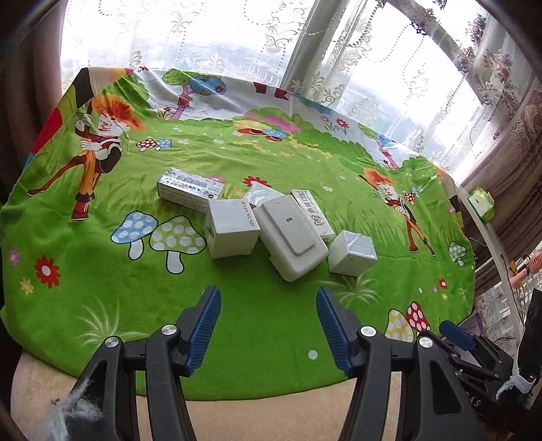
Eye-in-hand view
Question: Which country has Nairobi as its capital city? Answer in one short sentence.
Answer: Nairobi is the capital of Kenya.

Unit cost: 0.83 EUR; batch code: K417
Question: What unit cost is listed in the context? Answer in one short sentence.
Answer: The unit cost is 0.83 EUR.

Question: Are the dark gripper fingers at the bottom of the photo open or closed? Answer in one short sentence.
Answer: The gripper is open.

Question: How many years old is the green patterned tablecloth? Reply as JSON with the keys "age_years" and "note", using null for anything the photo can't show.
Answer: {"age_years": null, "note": "The photo can't show how old the tablecloth is."}

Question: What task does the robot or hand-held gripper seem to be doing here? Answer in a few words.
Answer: Picking up small boxes

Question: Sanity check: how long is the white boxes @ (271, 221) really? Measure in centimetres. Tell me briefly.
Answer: Roughly 8.3 centimeters at its longest.

